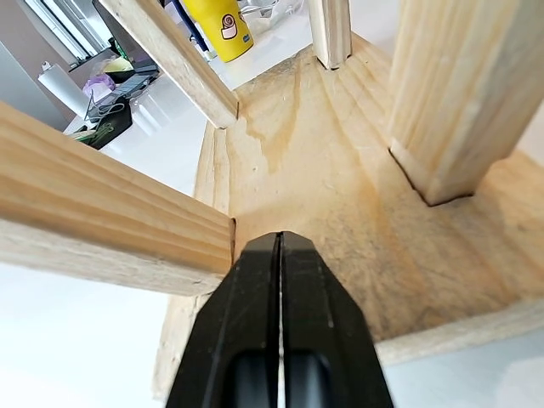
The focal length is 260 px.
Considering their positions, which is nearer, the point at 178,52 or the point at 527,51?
the point at 527,51

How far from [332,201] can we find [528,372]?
9.5cm

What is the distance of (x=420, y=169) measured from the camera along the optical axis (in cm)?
10.0

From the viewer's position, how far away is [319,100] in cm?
18.8

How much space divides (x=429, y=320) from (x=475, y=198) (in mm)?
50

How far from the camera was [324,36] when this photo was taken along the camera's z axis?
0.197 metres

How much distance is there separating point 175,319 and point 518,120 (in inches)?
5.77

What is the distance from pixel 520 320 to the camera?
0.083 m

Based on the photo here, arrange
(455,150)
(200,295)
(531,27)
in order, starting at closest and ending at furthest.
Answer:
(531,27) < (455,150) < (200,295)

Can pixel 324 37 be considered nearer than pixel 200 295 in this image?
No

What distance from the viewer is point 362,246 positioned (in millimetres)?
103

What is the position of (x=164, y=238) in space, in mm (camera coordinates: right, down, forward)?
(-44, 6, 100)

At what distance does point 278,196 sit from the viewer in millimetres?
141

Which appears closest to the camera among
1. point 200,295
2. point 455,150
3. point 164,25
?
point 455,150

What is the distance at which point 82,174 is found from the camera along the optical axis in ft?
0.293

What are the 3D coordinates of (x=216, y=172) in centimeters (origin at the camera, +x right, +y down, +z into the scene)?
(-4.3, -3.5, 18.2)

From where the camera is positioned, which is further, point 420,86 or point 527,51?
point 420,86

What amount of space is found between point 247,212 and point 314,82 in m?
0.133

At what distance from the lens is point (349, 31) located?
19.5 cm

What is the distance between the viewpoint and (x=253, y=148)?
0.184 metres

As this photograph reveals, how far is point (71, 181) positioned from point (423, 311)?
12.5cm

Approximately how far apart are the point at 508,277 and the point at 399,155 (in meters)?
0.059

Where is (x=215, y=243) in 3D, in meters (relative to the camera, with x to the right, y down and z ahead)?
(-0.028, 0.009, 0.117)
